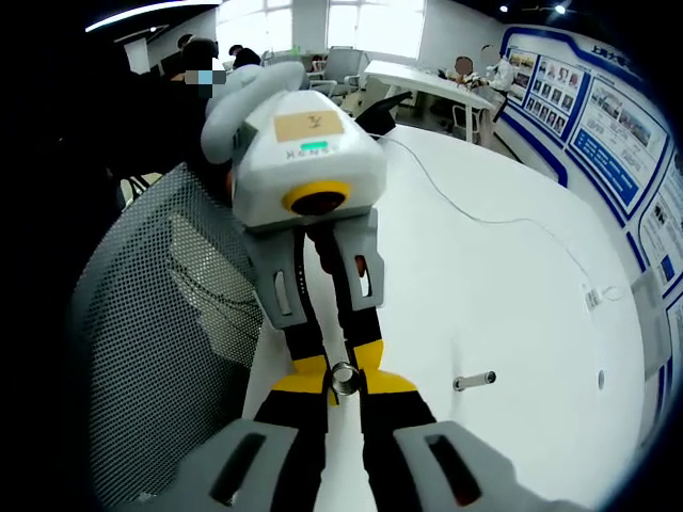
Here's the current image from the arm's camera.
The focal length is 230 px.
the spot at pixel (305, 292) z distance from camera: 13.8 cm.
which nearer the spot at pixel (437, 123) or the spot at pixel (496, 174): The spot at pixel (496, 174).
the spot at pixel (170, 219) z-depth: 14.9 cm.
